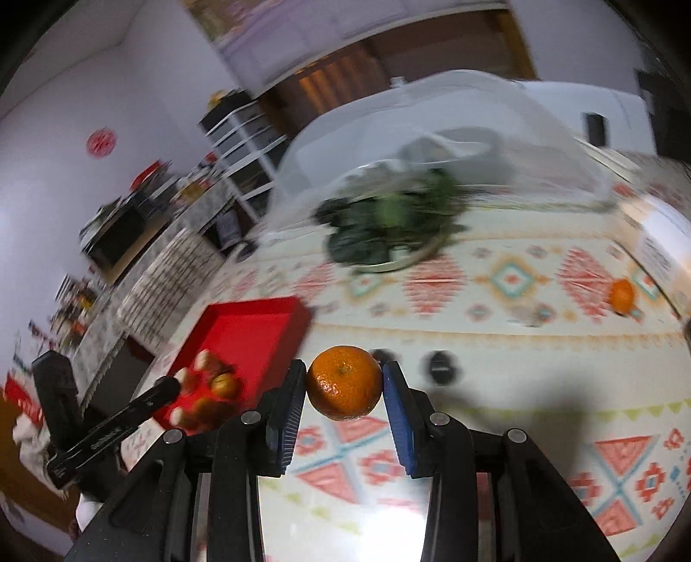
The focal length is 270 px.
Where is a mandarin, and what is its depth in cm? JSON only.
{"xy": [344, 382], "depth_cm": 11.2}
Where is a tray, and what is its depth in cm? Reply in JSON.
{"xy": [255, 328], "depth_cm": 38.6}
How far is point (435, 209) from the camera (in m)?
0.31
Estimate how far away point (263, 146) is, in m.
1.31
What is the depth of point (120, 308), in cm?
58.9
